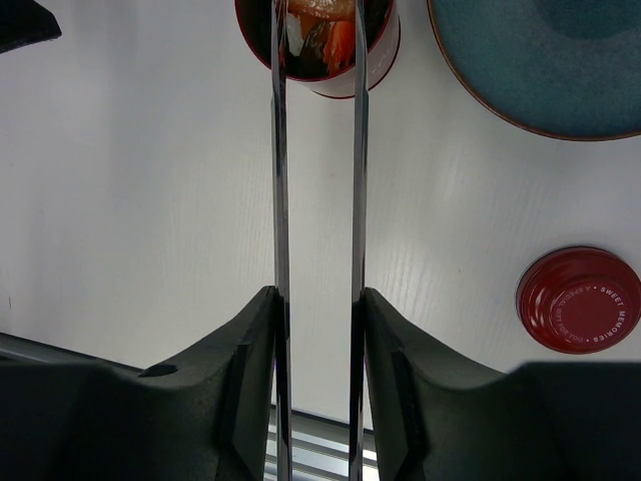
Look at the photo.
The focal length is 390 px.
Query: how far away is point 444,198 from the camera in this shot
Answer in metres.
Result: 0.306 metres
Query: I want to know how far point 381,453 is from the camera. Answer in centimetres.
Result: 10.3 centimetres
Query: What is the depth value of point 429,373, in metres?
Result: 0.068 metres
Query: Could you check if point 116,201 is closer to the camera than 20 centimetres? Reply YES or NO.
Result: NO
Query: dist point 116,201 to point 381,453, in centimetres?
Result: 35.3 centimetres
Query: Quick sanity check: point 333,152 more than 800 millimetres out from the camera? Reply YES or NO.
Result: NO
